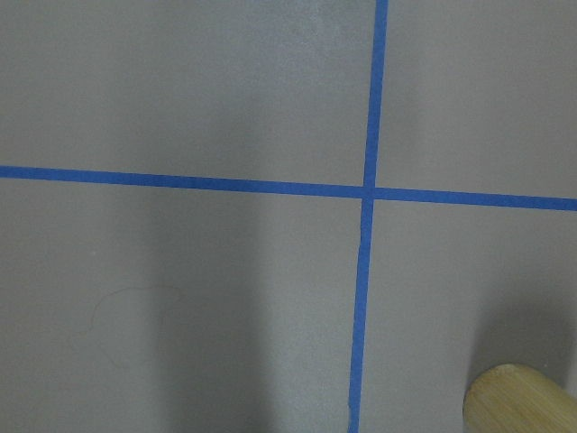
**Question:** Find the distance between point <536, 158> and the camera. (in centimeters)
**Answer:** 34.1 cm.

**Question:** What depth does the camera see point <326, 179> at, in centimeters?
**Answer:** 34.6 cm.

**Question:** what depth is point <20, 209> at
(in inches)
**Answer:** 13.9 in.

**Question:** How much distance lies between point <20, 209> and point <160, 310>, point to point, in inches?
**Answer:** 5.8 in.

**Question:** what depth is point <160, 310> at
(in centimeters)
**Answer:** 35.3 cm.

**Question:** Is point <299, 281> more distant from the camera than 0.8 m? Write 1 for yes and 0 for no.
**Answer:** 0

